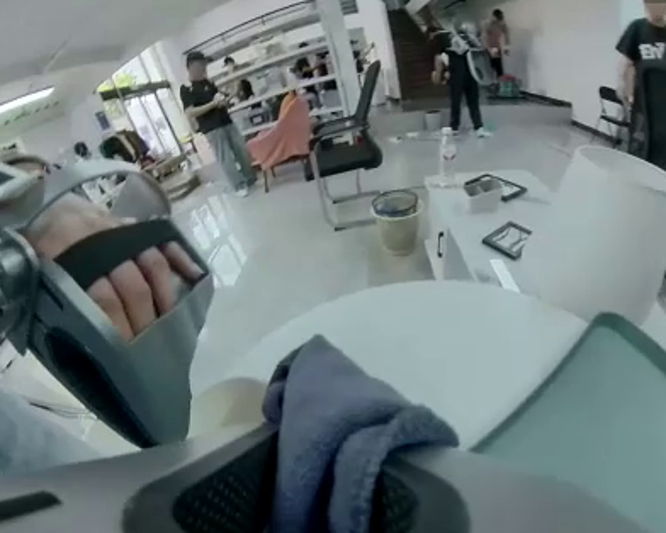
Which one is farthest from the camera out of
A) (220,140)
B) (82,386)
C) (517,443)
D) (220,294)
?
(220,140)

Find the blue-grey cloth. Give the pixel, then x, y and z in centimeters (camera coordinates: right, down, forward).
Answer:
[332, 426], at (0.1, 5.1, 7.3)

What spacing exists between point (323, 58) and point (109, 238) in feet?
12.985

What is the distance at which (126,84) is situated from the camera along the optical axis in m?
3.853

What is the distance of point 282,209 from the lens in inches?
91.25

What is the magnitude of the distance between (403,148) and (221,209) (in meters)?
2.278

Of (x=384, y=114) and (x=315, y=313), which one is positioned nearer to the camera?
(x=315, y=313)

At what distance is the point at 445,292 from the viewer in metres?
0.296

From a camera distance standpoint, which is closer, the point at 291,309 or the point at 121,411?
the point at 121,411

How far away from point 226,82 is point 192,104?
1.225 metres

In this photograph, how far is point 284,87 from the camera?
9.901ft

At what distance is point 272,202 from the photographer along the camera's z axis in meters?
2.511

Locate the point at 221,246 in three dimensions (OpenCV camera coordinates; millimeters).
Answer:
(-929, -179, 2031)

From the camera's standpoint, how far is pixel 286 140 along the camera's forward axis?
2.542m

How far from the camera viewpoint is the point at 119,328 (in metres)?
0.096

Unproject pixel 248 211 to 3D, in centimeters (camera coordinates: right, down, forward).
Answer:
(-84.0, -57.5, 250.1)

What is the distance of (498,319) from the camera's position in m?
0.250

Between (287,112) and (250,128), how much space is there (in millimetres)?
1188
